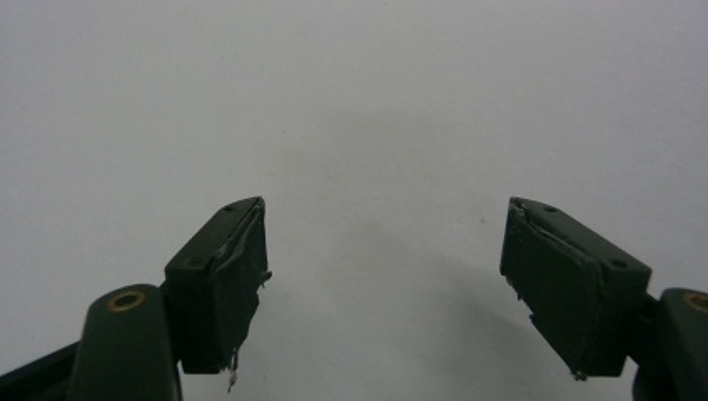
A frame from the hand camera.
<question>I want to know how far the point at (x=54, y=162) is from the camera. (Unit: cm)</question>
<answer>~16.2 centimetres</answer>
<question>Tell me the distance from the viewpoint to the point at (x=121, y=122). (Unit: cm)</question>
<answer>~17.2 centimetres</answer>
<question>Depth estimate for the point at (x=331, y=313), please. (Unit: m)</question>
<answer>~0.121 metres</answer>
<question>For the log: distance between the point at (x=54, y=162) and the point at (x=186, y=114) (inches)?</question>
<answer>~2.4 inches</answer>
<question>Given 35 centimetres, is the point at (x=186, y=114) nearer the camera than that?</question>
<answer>yes</answer>
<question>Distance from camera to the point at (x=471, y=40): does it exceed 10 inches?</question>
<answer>no</answer>
